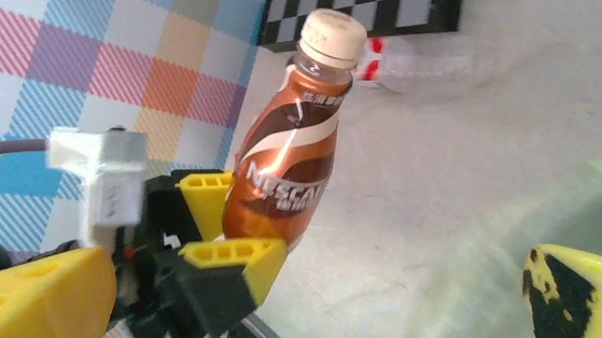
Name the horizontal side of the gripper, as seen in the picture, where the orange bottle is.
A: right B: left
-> B: left
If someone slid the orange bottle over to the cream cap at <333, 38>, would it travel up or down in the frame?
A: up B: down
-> A: up
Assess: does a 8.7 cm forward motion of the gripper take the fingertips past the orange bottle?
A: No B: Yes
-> A: No
